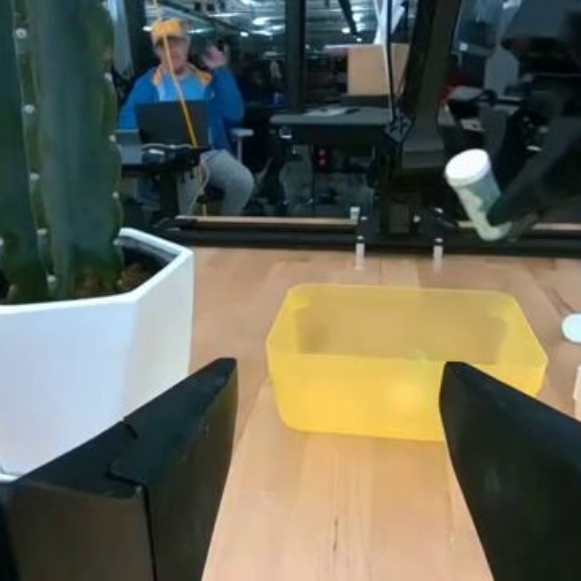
Would you say the yellow plastic bin at pixel (362, 339) is left or right of the gripper?
Right

Report the depth value at the white cap at pixel (470, 163). Give it in inches. No need to be exact. Spell it out.
Fourteen inches

side-to-side offset of the white cap at pixel (470, 163) from fingertips
Give it in inches. No need to be exact. Spell it out.
Right four inches

what depth is the yellow plastic bin at pixel (362, 339) at
Give it in inches. No need to be exact. Spell it out.
Nineteen inches

quick one: wrist camera frame, up or down for the fingers to point at the white cap at pixel (470, 163)
Up

